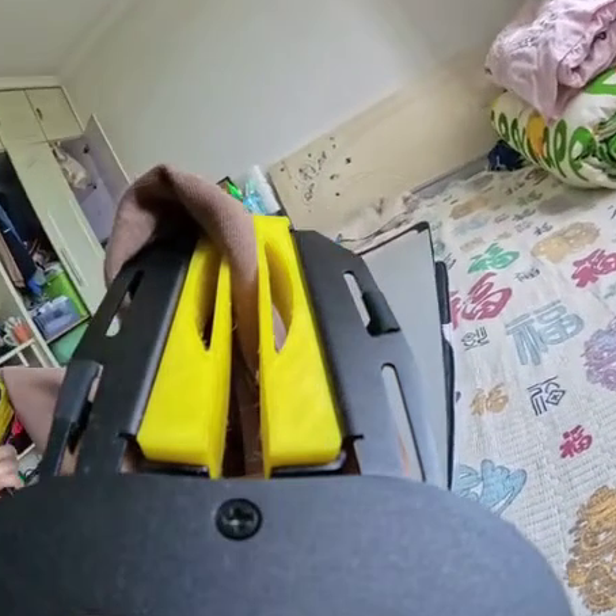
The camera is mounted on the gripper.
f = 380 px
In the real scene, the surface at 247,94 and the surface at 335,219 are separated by 1.48 meters, point to point.
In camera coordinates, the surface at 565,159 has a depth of 1.47 meters.
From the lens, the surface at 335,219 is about 3.54 meters away.
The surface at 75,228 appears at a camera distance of 3.64 meters.
